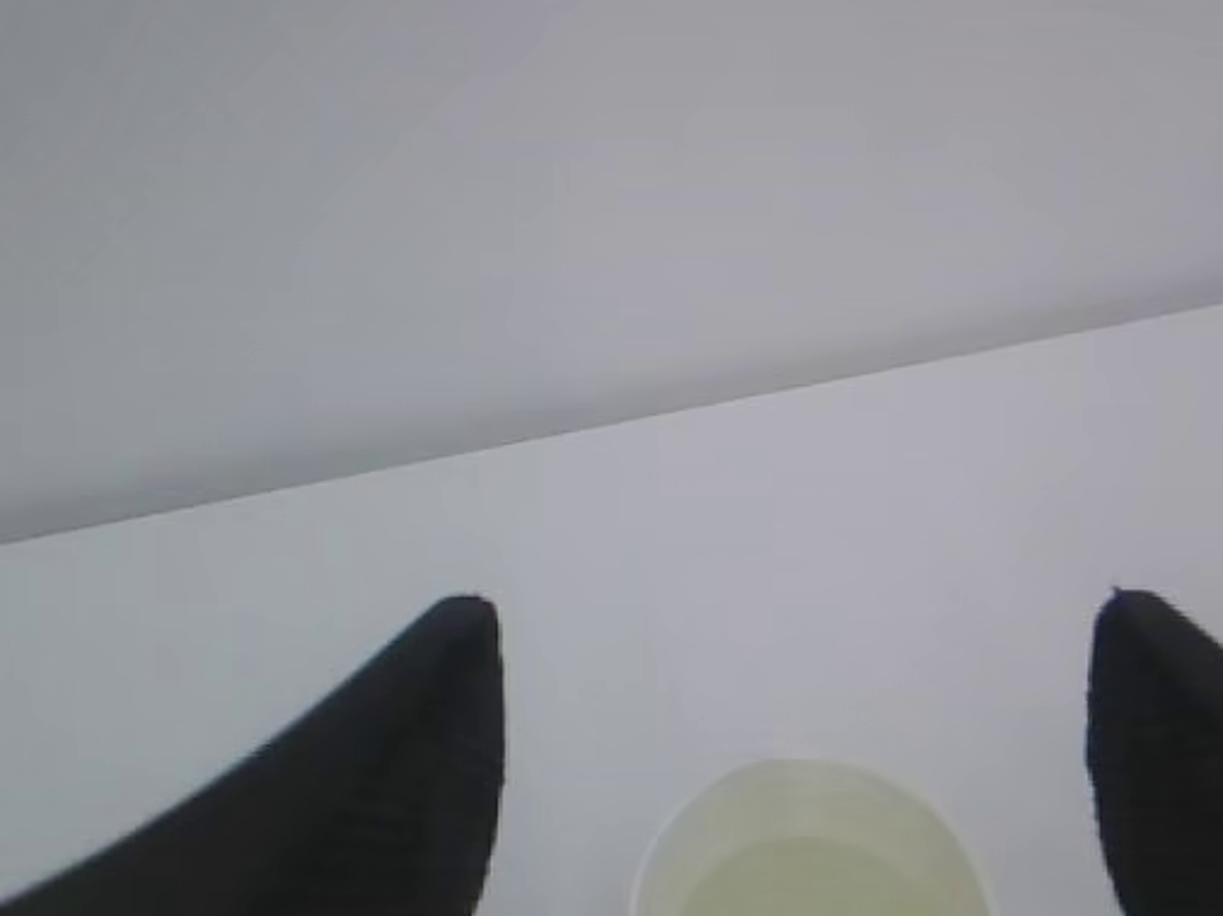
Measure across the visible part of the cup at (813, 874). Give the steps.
True size ≈ 6.5 cm
Edges: (639, 874), (977, 874)
Apparent size = 977 - 639 = 338 px
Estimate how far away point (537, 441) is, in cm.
48.0
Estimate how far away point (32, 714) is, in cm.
37.7
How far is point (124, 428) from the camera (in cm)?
45.0
